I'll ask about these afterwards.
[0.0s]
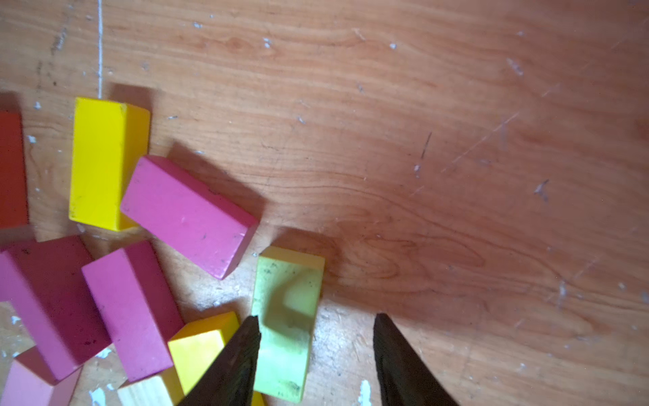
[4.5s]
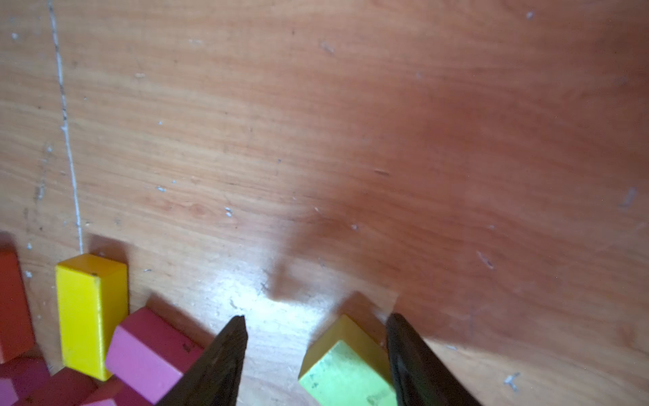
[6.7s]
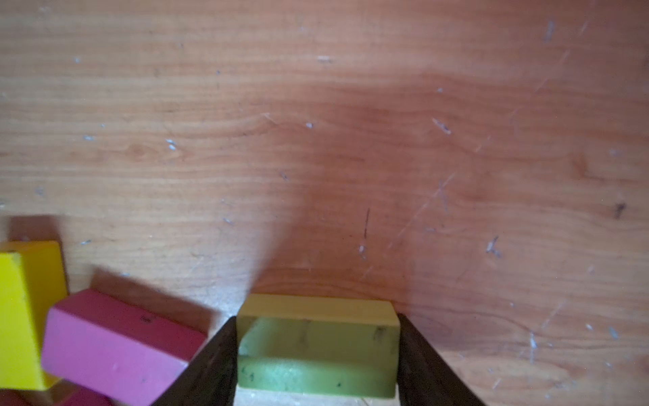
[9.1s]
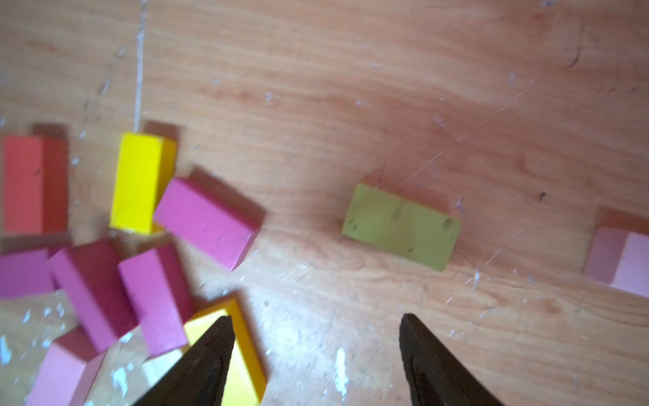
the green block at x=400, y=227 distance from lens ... 13.2cm
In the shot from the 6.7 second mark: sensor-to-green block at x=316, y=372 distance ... 8.2cm
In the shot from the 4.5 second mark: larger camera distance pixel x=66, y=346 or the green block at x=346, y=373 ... pixel x=66, y=346
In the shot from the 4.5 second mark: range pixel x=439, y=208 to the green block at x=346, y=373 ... 7.1cm
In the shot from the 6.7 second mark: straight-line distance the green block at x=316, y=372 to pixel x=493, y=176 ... 9.6cm
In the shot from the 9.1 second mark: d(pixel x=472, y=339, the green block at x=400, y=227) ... 8.5cm
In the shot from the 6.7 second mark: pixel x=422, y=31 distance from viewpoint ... 8.5cm
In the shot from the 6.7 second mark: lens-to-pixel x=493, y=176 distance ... 8.9cm
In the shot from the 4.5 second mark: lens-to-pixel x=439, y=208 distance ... 8.9cm
